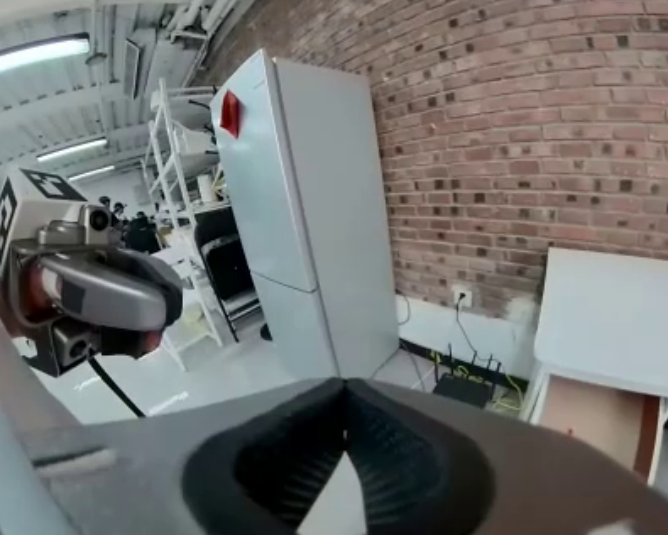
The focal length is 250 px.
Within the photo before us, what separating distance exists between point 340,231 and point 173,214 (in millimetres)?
2190

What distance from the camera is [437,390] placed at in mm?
1156

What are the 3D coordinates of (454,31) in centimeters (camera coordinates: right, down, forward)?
(47.0, -93.2, 71.1)

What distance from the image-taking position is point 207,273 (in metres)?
1.790

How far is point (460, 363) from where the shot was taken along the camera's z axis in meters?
1.250

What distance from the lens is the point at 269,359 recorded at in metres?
1.672

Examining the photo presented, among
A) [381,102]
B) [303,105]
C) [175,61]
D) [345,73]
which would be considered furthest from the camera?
[175,61]

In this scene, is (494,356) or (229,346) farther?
(229,346)

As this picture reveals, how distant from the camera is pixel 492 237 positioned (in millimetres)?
961

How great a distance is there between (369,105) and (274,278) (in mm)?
919

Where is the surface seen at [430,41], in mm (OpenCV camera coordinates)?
(397, -942, 796)

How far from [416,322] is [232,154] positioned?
1.284m

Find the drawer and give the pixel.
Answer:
[599, 422]

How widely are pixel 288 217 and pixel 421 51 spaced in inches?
36.06

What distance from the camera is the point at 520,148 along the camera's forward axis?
75.0 cm

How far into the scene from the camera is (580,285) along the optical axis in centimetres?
52.9

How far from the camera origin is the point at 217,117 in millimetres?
986

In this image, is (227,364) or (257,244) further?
(227,364)
